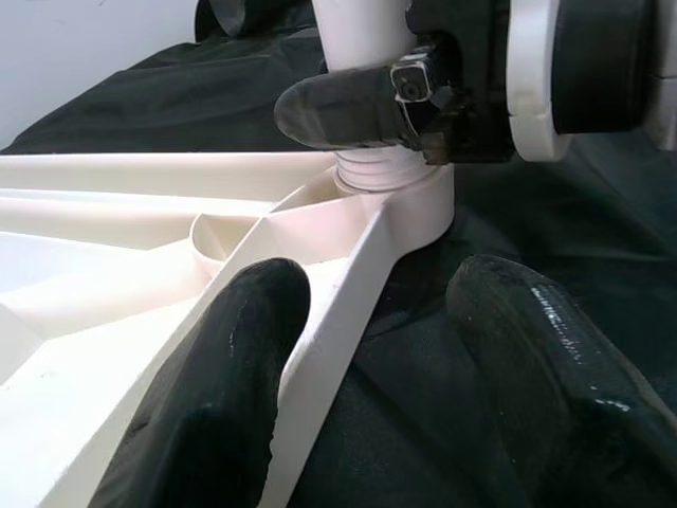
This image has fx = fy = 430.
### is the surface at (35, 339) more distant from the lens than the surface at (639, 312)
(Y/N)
Y.

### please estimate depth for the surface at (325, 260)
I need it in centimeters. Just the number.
19.6

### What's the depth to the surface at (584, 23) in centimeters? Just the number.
10.8

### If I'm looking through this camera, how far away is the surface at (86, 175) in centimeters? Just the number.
29.6

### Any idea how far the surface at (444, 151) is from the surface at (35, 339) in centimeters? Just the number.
21.0

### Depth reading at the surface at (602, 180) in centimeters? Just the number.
19.8

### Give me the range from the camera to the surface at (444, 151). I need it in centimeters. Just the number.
14.1

